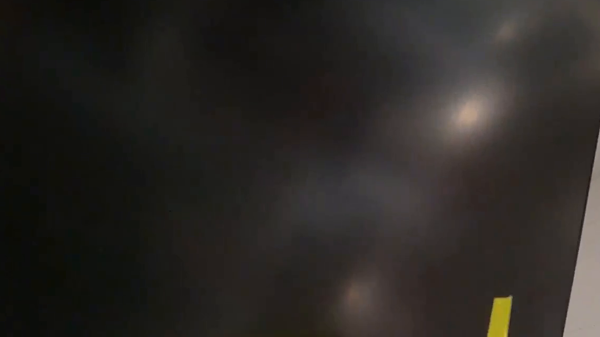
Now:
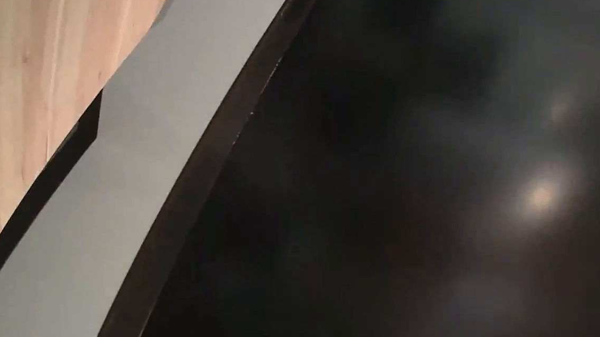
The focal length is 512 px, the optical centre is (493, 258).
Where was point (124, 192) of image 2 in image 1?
hidden
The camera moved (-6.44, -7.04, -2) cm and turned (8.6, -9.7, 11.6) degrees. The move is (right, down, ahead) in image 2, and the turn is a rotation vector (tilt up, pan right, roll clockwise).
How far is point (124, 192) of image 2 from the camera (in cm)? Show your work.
Same point in image 1: hidden, so can't triangulate
Estimated depth: about 227.7 cm
